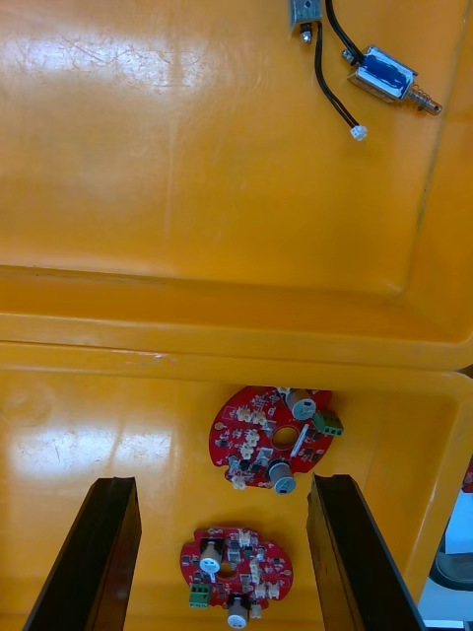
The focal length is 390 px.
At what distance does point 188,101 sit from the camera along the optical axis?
0.211 metres

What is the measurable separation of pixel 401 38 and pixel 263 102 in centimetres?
7.9

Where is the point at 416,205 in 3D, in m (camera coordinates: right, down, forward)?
(0.114, -0.060, 0.232)

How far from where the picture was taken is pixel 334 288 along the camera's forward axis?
24.6 cm

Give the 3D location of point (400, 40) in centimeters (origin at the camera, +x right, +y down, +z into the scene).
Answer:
(9.2, -14.1, 20.4)

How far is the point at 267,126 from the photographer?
0.709 ft

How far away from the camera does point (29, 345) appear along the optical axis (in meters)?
0.183

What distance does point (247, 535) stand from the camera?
0.293 metres

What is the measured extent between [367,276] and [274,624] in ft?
1.026

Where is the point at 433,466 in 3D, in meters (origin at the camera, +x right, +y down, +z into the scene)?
(0.118, 0.092, 0.220)

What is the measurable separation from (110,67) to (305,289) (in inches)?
6.58

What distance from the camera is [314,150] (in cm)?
22.0

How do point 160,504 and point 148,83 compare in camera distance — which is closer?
point 148,83

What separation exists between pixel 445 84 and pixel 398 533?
274 mm

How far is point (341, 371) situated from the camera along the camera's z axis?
0.193 m

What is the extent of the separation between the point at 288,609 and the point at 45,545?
21.3 centimetres

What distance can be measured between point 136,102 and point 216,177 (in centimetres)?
5.9

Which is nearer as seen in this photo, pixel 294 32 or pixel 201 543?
pixel 294 32

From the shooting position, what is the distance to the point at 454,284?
0.664 ft

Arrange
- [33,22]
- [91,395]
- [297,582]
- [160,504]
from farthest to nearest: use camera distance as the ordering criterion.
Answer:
[297,582], [160,504], [91,395], [33,22]

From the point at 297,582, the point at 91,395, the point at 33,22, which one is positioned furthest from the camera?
the point at 297,582

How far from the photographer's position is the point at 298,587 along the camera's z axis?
0.327 m

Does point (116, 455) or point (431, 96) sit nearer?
point (431, 96)
